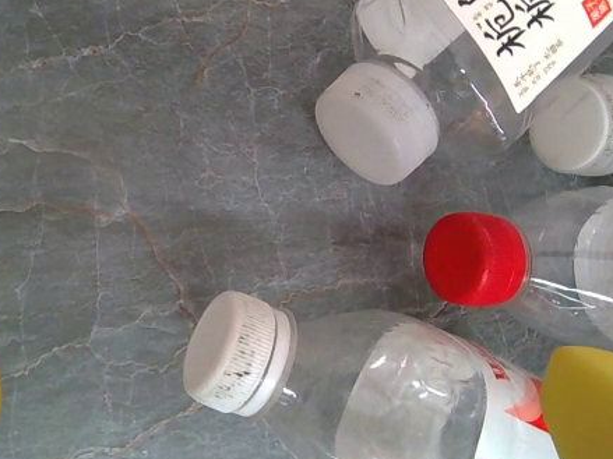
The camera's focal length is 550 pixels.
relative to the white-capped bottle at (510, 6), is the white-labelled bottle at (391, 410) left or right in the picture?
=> Left
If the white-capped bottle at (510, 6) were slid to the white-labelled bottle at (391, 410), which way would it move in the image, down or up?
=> Down
